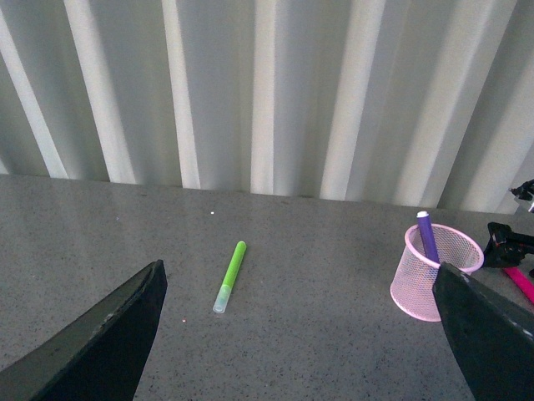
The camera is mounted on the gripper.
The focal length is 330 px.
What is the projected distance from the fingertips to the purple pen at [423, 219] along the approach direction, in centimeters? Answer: 28.4 cm
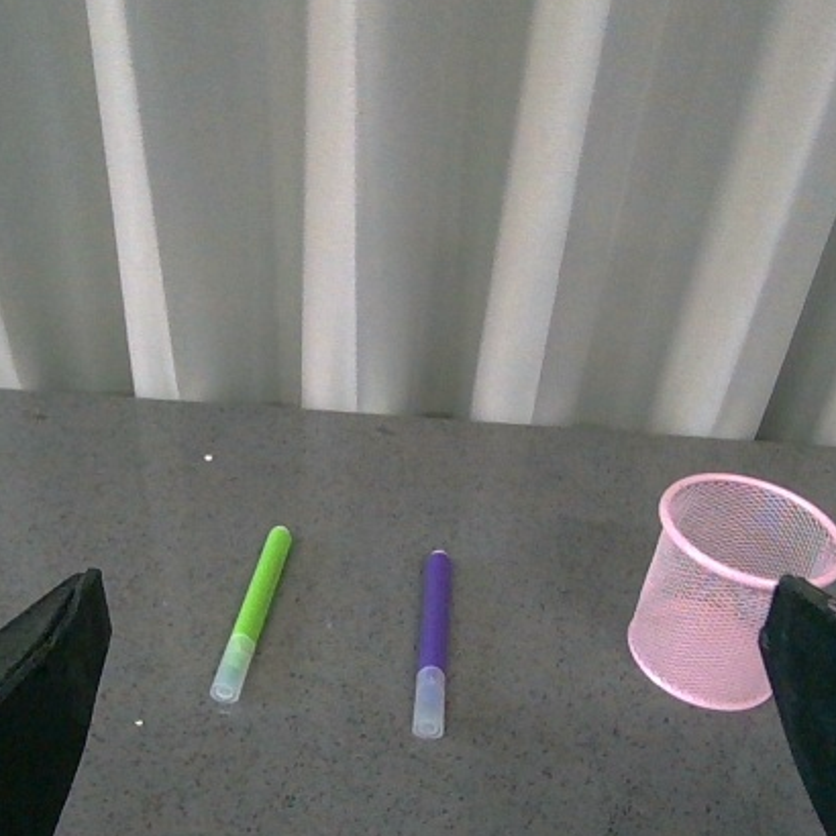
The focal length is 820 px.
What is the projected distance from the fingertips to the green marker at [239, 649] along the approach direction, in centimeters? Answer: 24.9 cm
